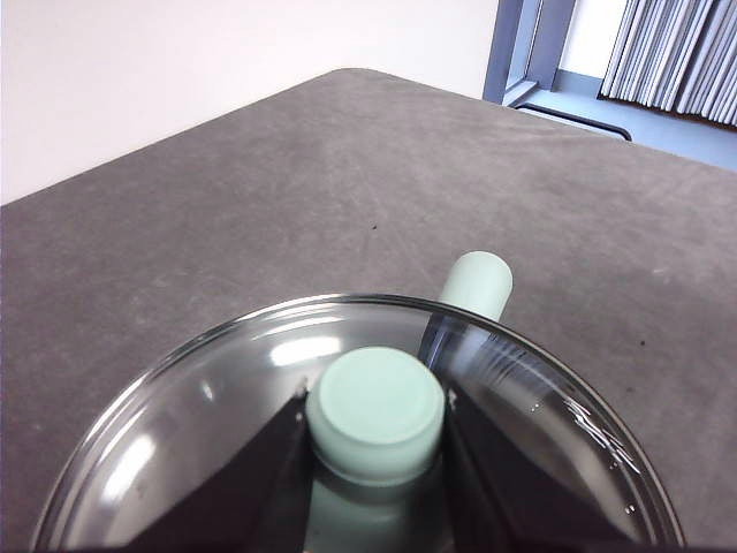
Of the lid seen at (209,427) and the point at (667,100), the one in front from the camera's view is the lid seen at (209,427).
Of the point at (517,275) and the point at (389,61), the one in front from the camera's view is the point at (517,275).
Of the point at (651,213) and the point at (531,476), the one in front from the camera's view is the point at (531,476).
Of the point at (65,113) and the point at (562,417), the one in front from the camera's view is the point at (562,417).
